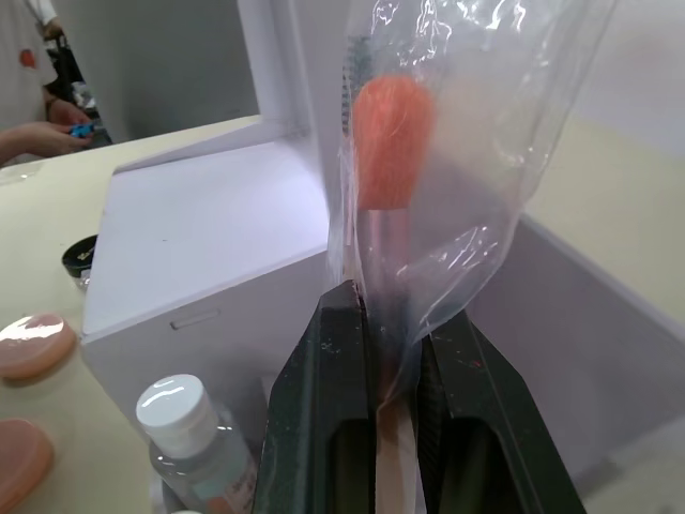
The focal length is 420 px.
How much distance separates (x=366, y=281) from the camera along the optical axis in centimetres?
7.5

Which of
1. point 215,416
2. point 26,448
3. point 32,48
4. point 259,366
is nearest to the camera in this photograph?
point 215,416

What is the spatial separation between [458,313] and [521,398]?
1.6 cm

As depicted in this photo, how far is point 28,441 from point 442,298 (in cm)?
28.7

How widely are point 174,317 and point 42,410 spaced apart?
0.196 meters

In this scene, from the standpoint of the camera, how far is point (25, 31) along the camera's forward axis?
0.920 metres

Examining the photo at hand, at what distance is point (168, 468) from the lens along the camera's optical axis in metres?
0.146

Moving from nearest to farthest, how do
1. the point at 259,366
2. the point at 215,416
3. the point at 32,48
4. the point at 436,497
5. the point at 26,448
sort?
the point at 436,497
the point at 215,416
the point at 259,366
the point at 26,448
the point at 32,48

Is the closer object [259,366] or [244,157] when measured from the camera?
[259,366]

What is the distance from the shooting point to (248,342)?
178mm

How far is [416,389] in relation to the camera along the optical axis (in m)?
0.070

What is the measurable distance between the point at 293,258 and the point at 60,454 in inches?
8.17

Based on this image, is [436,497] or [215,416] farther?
[215,416]

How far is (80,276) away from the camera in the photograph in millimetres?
364

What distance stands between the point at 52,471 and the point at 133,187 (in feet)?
0.565

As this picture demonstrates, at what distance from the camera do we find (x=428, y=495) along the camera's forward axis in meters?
0.066

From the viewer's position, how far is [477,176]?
0.261 feet

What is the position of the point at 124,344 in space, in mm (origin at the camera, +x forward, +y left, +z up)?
(160, 85, -35)

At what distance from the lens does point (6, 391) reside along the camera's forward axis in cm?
29.2

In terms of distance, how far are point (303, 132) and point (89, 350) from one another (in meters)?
0.188

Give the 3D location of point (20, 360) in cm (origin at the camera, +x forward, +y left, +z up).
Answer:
(29.6, 23.2, -7.6)

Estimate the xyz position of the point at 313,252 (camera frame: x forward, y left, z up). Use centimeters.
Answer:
(17.0, 1.3, 0.0)
